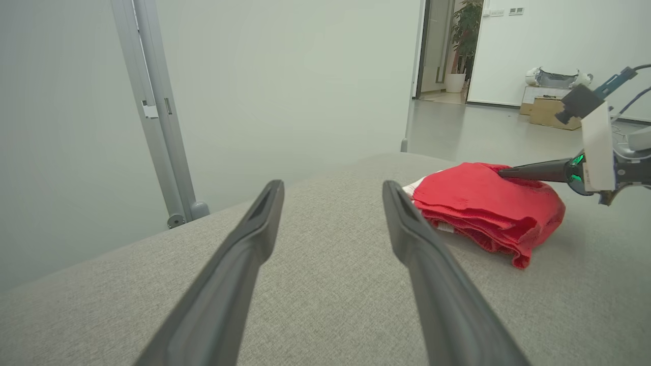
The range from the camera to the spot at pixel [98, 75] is 43.9 cm.
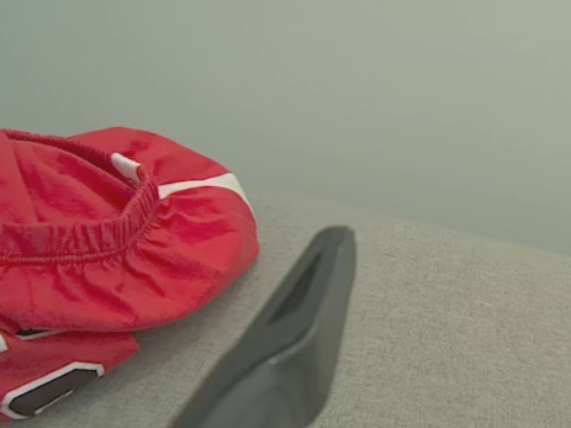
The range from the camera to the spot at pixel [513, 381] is 31.7 cm.
